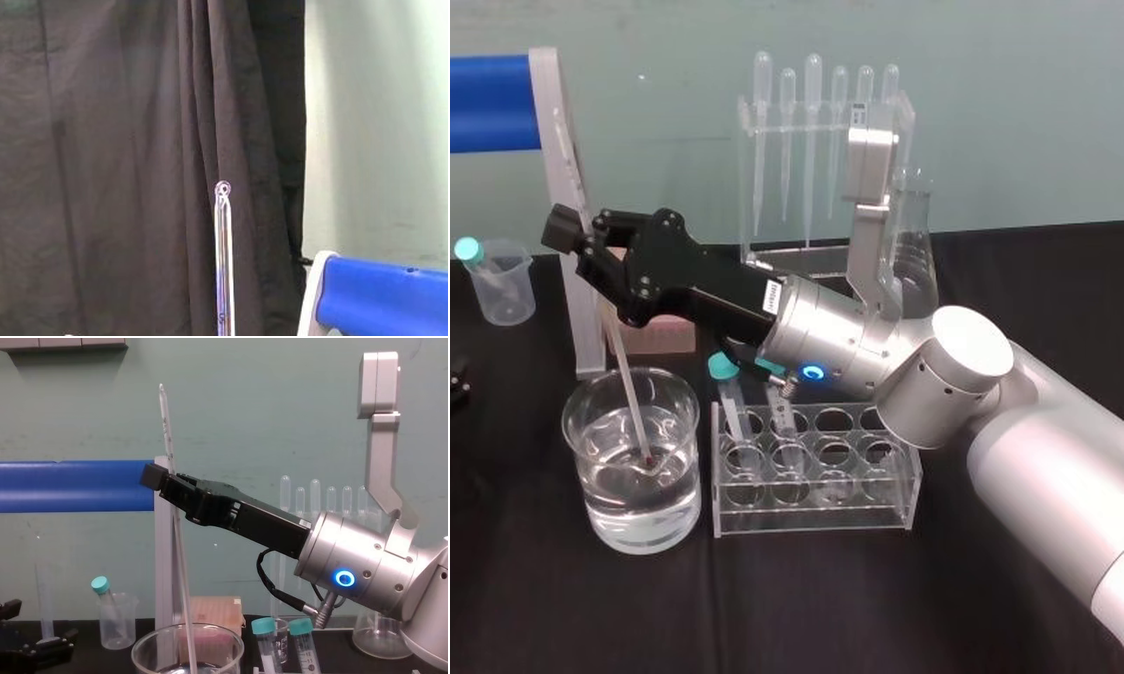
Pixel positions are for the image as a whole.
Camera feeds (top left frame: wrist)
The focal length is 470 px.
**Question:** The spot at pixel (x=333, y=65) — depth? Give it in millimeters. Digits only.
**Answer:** 1228

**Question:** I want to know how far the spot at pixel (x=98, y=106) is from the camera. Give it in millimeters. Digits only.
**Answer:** 1177

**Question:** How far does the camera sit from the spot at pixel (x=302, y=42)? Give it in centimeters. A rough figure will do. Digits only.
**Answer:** 121

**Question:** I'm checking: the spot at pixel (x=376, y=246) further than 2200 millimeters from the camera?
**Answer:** no

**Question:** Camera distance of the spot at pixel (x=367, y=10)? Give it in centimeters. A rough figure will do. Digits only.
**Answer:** 108

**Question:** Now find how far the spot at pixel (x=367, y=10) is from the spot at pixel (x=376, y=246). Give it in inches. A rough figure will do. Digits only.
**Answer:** 21

